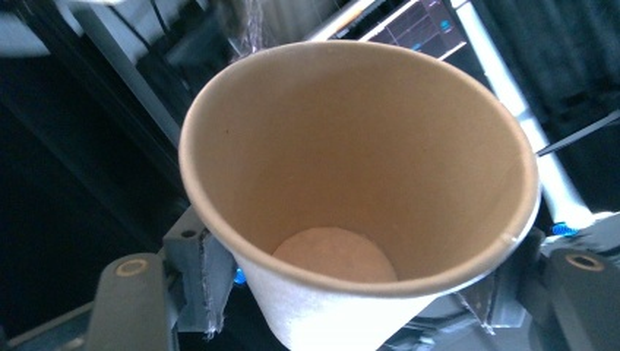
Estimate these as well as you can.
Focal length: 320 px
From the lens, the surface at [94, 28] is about 1.179 m away.
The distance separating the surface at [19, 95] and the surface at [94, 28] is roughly 0.356 m.
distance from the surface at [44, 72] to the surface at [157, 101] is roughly 0.377 m
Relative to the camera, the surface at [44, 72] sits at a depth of 1.133 m.
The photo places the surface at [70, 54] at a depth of 1.157 m.
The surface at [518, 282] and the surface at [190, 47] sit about 1.675 m from each other.
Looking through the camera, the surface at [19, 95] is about 1.024 m away.
